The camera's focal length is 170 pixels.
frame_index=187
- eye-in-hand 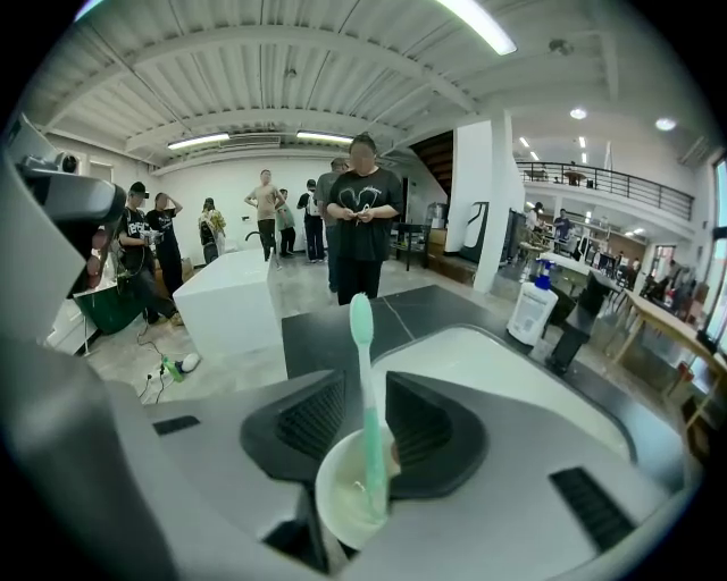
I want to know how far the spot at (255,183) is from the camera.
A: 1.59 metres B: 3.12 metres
B
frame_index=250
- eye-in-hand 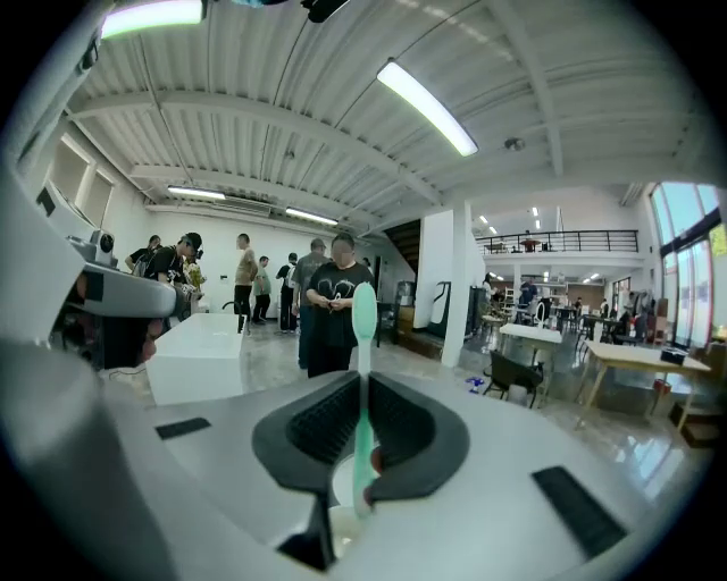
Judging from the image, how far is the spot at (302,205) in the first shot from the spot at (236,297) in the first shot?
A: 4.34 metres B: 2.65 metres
B
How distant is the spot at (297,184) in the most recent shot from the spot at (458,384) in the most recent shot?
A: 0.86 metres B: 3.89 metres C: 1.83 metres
B
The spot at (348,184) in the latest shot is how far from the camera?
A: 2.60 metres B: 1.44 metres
A
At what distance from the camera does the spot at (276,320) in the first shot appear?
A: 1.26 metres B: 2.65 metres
A
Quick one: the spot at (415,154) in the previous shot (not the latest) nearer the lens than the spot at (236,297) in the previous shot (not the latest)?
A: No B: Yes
A
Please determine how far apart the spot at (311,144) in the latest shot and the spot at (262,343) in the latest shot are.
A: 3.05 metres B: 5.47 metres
A
